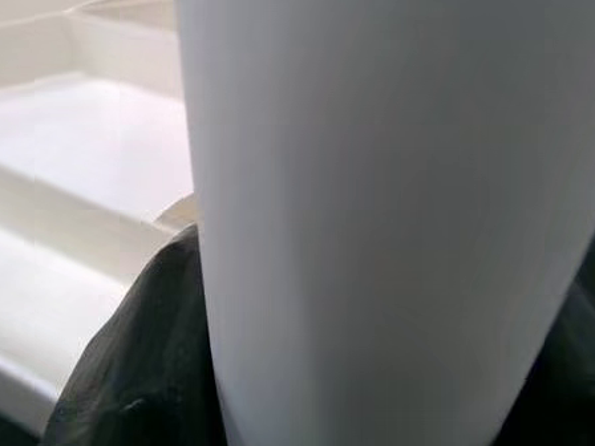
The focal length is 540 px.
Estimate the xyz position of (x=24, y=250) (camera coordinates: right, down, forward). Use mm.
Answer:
(-82, 8, 161)

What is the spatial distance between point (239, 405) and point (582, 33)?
0.052m

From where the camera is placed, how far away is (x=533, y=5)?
4.7cm

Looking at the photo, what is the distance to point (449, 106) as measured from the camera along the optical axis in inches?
2.04

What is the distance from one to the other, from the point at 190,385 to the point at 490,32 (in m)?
0.047

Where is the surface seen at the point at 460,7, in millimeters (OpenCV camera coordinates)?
(15, -19, 47)

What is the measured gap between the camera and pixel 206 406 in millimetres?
63

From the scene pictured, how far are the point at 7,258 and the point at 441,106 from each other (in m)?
0.148

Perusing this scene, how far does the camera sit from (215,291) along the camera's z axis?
61mm

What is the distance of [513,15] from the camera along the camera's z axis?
47 mm

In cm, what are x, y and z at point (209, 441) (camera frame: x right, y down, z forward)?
(-1.0, 2.5, 6.3)

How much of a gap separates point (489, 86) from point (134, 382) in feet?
0.154

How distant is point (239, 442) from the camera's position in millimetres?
65

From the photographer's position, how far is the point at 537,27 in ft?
0.157

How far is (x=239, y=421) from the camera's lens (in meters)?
0.064

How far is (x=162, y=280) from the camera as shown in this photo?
6.6 centimetres
